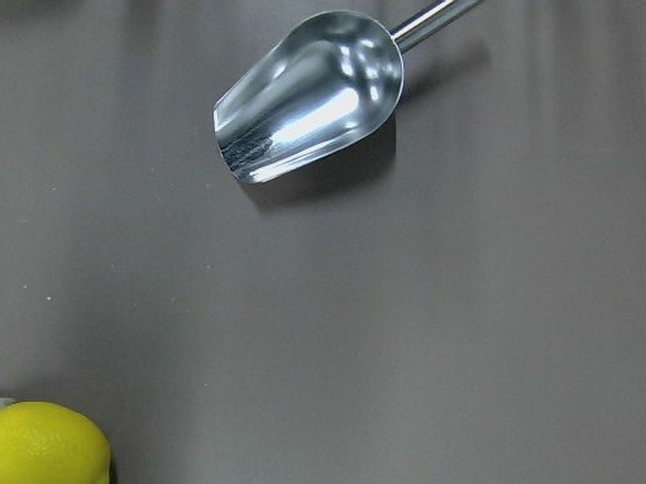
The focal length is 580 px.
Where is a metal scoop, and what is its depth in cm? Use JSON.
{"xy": [324, 89], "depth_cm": 43.5}
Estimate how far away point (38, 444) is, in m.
0.36
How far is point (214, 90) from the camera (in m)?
0.46
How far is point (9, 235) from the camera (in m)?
0.43
